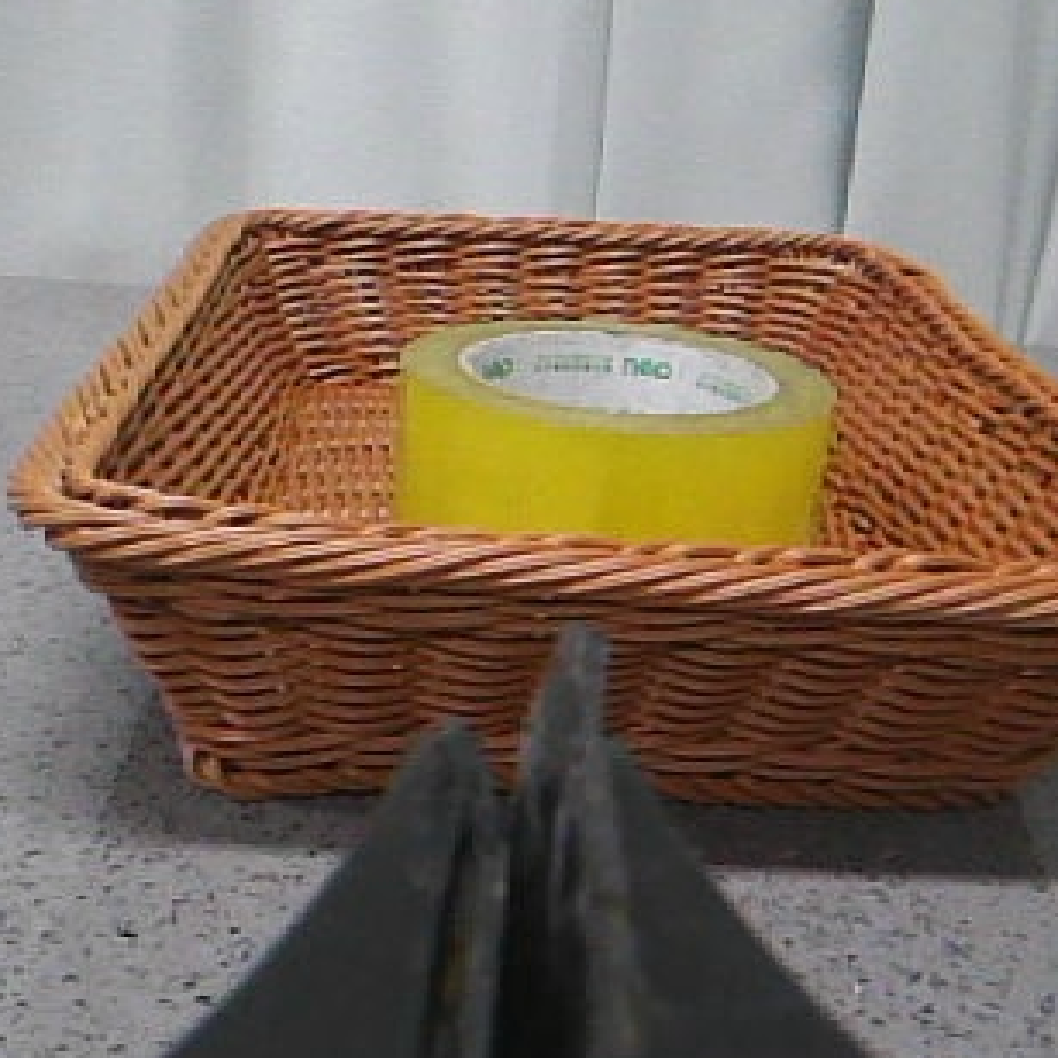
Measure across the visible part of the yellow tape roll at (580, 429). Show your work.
Real size: about 10.1 cm
Opposite edges: (404, 415), (824, 444)
Apparent size = sqrt((824 - 404)^2 + (444 - 415)^2) = 421 px
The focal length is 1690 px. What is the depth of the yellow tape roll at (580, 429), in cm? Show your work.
Depth = focal length * real size / apparent size = 1690 * 10.1 / 421 = 40.5 cm
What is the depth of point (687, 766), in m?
0.336
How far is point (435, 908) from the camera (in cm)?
9.1
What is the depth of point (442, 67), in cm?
75.3
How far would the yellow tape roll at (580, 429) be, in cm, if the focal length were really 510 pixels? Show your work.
Depth = focal length * real size / apparent size = 510 * 10.1 / 421 = 12.2 cm
